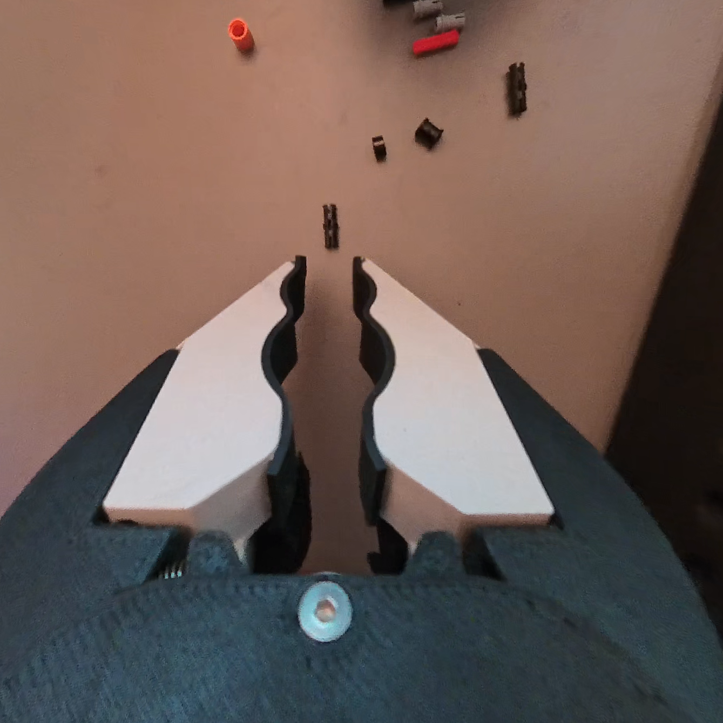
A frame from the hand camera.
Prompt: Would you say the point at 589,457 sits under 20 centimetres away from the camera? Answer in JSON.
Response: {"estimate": true}

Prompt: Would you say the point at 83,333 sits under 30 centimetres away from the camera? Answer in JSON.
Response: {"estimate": true}

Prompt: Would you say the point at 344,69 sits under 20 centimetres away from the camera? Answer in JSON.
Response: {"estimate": true}

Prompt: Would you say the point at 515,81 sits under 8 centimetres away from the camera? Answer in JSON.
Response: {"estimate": false}

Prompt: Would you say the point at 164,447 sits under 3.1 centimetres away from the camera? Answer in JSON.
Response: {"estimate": false}

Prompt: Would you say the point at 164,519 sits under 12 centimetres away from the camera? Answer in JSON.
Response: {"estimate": true}

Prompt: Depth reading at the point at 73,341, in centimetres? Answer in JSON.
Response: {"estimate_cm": 17.3}

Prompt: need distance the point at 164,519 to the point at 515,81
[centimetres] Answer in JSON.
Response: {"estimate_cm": 16.7}

